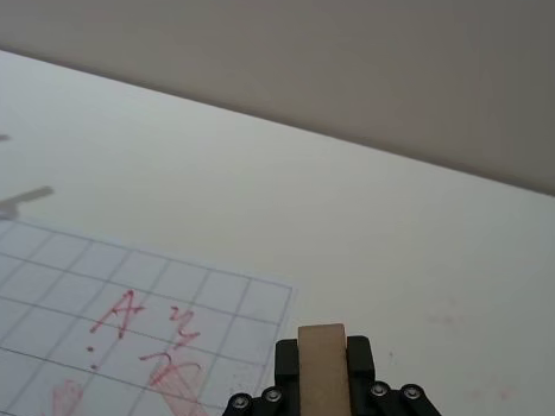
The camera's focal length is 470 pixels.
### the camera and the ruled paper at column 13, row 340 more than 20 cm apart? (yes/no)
yes

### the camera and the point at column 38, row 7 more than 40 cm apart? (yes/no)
yes

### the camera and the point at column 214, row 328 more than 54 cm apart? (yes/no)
no

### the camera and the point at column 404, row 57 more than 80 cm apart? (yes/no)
no

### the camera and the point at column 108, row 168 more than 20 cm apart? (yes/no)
yes

